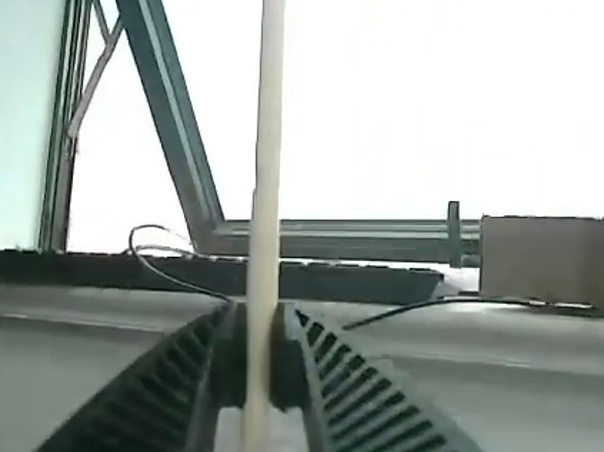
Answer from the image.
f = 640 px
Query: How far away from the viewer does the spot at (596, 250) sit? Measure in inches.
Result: The camera is 14.6 in from the spot at (596, 250).
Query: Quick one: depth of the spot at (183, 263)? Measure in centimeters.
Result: About 53.7 cm from the camera.
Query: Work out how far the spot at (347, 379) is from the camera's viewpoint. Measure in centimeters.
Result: Estimated at 10.4 cm.
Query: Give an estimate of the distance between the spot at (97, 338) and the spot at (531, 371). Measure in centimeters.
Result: 36.3 cm or so.
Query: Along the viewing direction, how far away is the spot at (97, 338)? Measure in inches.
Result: I'd say 22.5 in.
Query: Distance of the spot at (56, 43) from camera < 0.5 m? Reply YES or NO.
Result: NO
